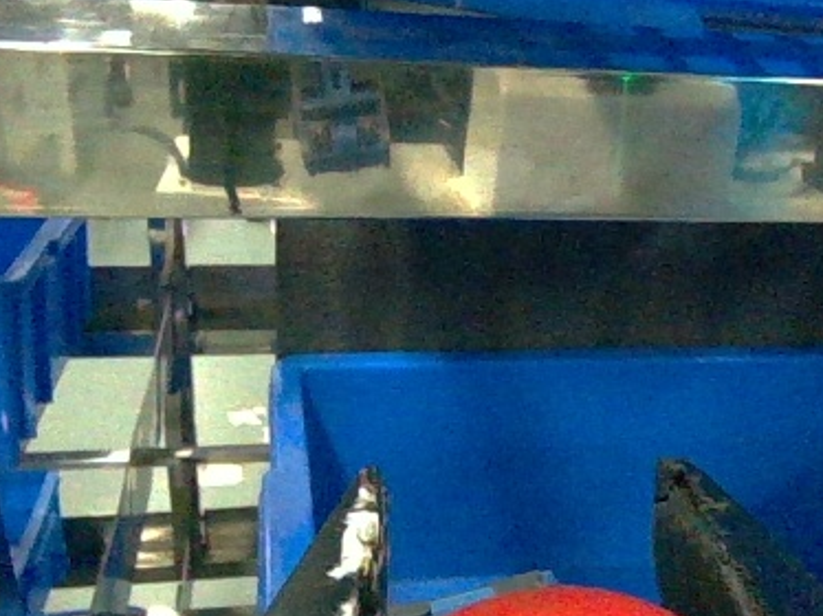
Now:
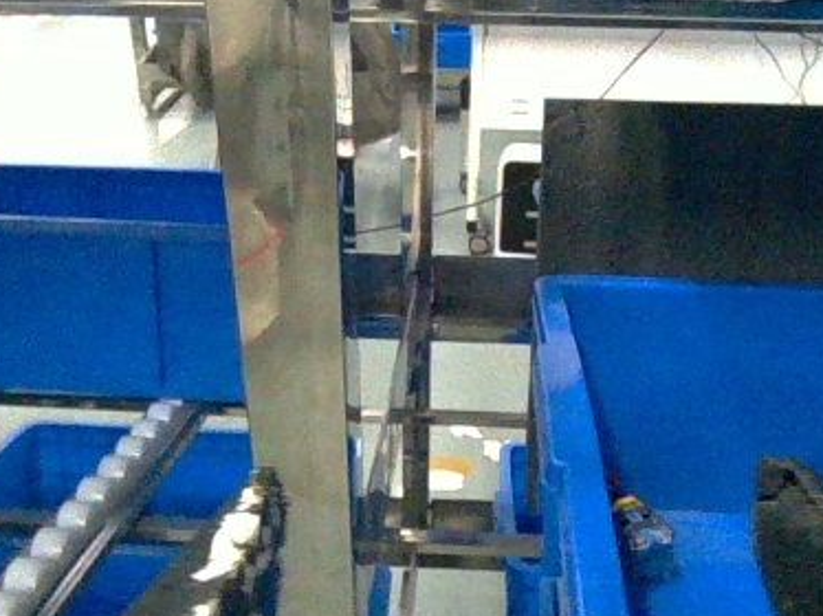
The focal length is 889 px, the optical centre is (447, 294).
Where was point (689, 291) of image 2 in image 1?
[438, 366]
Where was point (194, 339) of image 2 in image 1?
out of view
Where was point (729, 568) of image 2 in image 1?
out of view
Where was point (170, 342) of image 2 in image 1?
out of view
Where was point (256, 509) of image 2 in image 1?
on the gripper
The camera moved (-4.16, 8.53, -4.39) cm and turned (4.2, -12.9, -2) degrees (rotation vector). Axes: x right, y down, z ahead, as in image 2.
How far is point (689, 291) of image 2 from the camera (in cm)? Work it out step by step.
Same point in image 1: (438, 366)
Lens distortion: small
With the camera's turn undone = (438, 366) rotated by (-4.2, 12.9, 2) degrees = (638, 438)
Shift in y = 438 − 291 = 147 px
Pixels from centre = 438 − 294 = 144 px
Depth = (focal length × move down − pixels from centre × move ahead) / shift = (889 × 8.53 − 144 × (-4.39)) / 147 = (7583.17 − (-632.16)) / 147 = 8215.33 / 147 = 55.9 cm
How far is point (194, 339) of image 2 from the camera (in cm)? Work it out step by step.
Same point in image 1: out of view, so can't triangulate
Depth ≈ 77.0 cm
